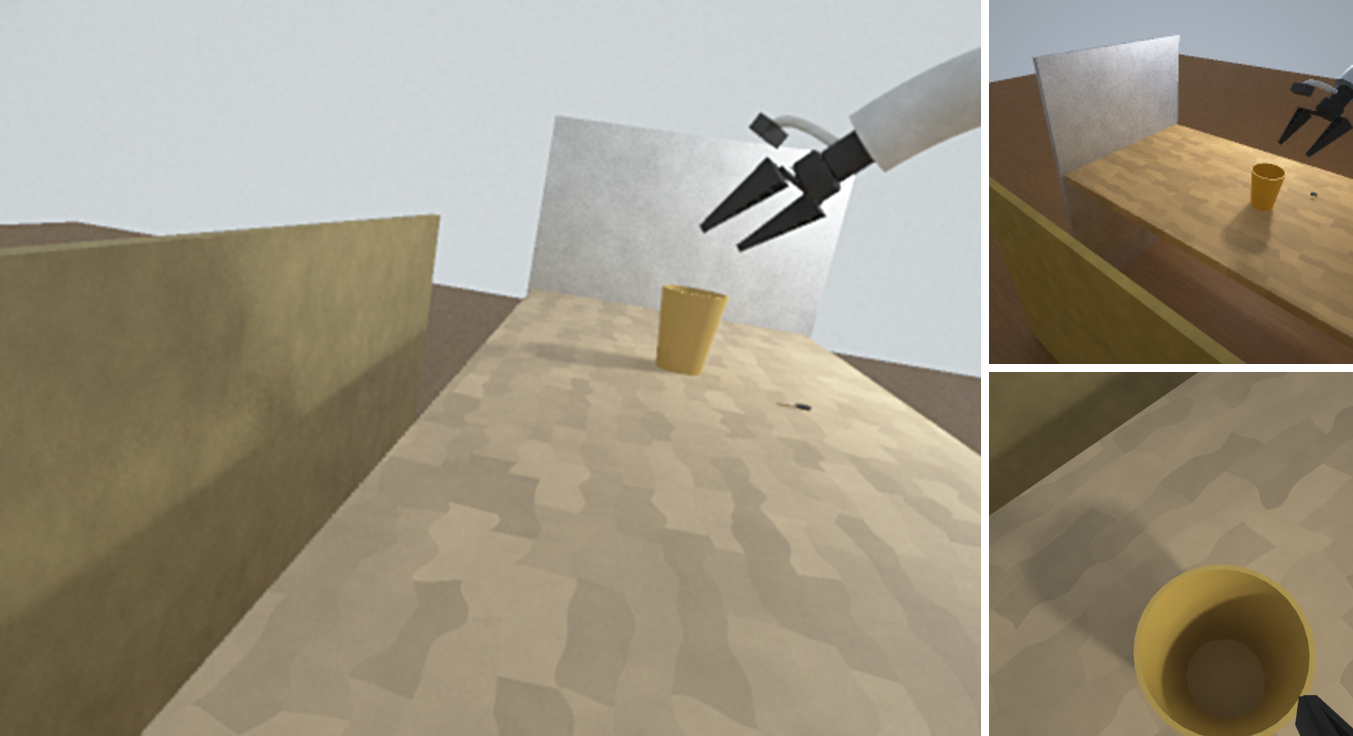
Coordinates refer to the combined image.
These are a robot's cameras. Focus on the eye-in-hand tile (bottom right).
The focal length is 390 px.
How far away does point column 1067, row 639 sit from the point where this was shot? 33.5 cm
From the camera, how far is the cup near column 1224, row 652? 30.8 cm
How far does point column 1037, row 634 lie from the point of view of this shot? 34.1 cm
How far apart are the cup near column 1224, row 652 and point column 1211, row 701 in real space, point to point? 3.7 cm
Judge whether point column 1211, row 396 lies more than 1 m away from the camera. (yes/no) no
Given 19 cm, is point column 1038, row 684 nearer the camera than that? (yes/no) no
